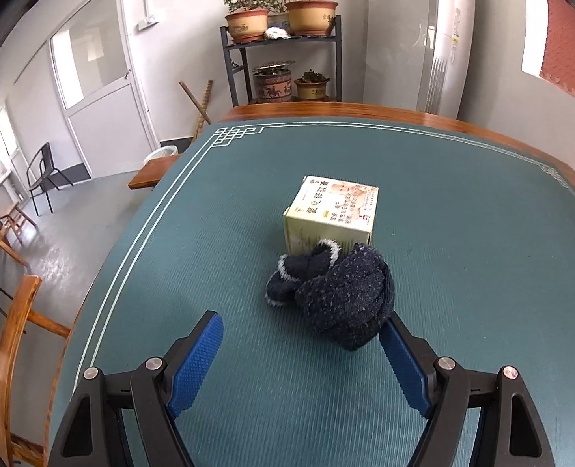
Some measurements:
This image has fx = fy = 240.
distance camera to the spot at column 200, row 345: 3.4 in
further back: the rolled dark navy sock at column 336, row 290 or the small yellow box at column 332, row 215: the small yellow box
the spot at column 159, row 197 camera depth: 9.9 in
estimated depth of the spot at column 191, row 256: 7.2 in
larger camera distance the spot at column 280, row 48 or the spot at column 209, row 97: the spot at column 209, row 97
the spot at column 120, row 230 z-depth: 54.6 in
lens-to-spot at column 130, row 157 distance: 72.4 in
